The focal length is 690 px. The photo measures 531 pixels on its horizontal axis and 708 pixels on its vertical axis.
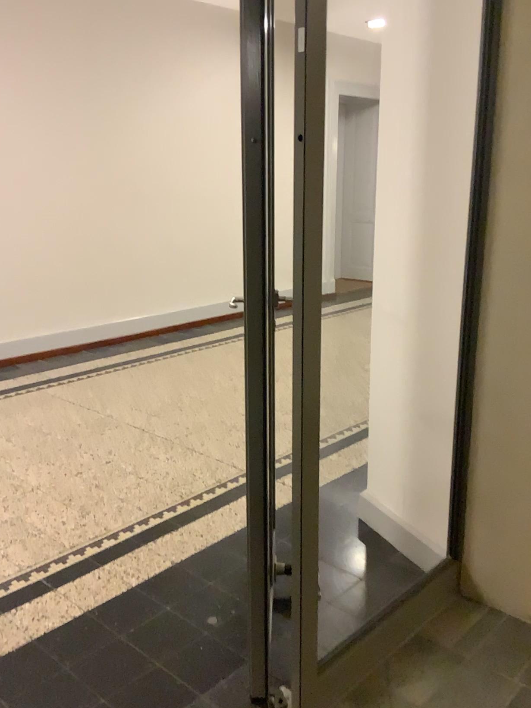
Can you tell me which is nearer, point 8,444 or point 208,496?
point 208,496

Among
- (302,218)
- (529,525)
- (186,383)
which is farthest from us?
(186,383)

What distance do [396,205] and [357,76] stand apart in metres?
1.52

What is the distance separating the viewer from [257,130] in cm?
160

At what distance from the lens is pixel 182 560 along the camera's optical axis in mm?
2706

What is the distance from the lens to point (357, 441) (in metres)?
1.88

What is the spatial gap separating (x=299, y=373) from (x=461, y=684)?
1099 millimetres

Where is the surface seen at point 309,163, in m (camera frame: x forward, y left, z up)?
(1.71, -0.11, 0.48)

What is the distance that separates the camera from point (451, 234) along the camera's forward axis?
2317mm

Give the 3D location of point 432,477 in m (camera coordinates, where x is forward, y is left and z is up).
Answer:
(2.57, -0.62, -0.46)

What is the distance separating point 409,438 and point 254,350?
114 cm

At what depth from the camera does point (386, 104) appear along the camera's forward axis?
2.56m

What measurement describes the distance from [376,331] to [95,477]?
64.4 inches

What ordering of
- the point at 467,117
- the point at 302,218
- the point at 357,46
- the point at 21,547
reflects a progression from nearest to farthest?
the point at 302,218, the point at 467,117, the point at 21,547, the point at 357,46

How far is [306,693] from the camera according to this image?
1.98m

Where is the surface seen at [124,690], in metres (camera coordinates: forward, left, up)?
(2.05, 0.41, -0.99)

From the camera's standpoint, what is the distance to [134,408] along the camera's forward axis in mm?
4411

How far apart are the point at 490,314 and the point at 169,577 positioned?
1500 mm

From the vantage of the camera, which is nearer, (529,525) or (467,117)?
(467,117)

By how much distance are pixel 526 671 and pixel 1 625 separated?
5.54ft

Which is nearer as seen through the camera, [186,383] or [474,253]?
[474,253]

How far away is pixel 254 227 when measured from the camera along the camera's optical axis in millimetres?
1651

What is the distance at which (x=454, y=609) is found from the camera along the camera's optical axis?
2.42 meters
